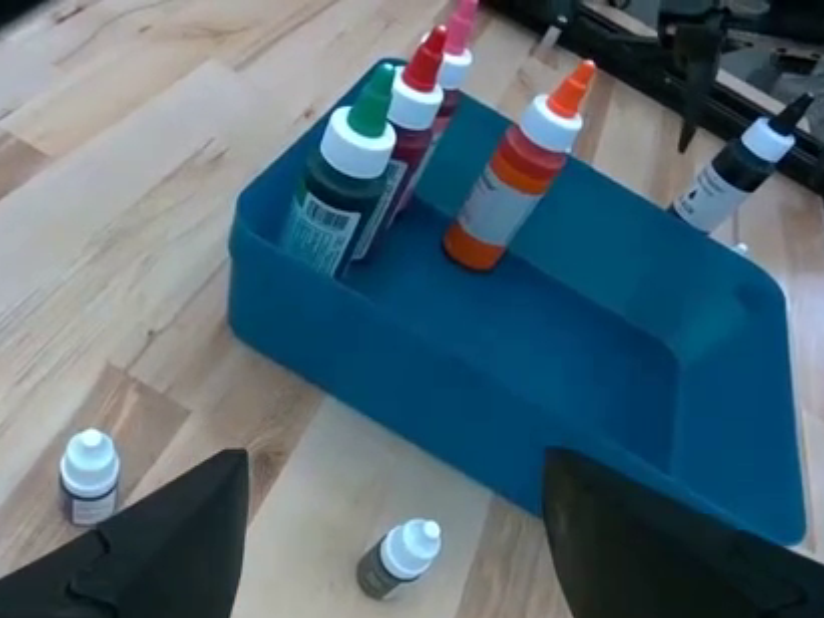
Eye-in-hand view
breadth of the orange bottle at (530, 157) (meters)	0.033
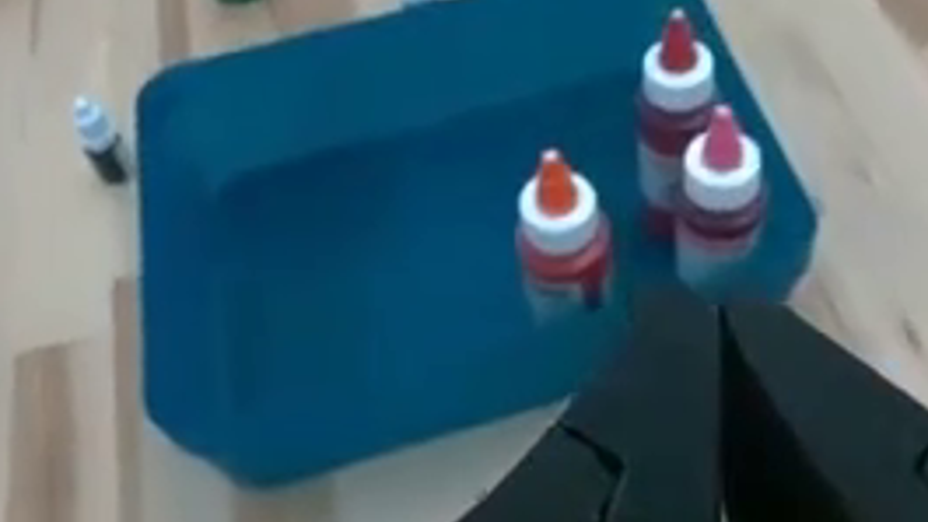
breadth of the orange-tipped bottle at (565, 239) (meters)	0.033
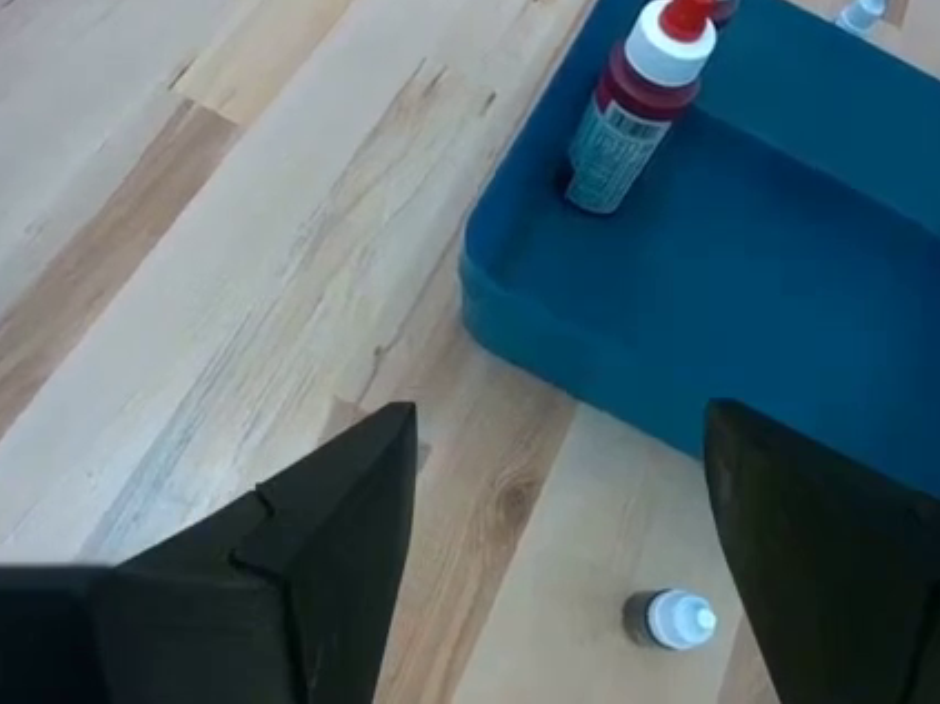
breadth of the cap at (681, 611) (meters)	0.022
